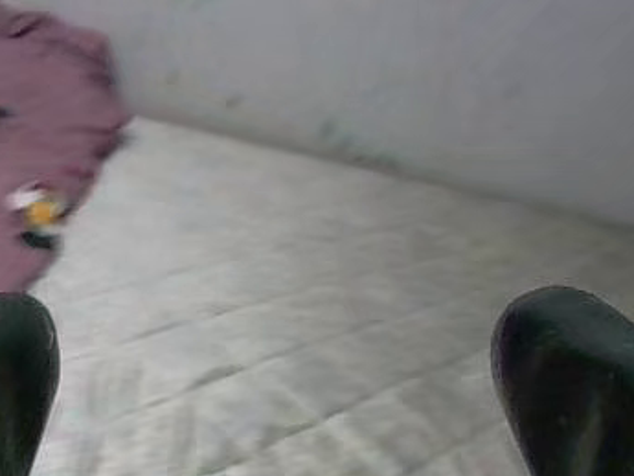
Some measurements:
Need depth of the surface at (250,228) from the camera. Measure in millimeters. 1064 millimeters
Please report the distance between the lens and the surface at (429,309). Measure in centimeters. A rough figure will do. 99 centimeters
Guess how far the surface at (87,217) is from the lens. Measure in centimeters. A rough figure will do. 96 centimeters
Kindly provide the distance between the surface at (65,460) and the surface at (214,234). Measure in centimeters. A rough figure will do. 48 centimeters
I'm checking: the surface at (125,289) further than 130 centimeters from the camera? nope
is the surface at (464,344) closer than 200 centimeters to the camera yep
